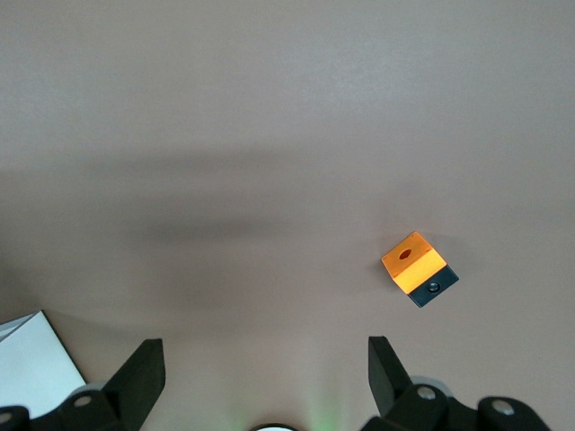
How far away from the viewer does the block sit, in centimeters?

48.7

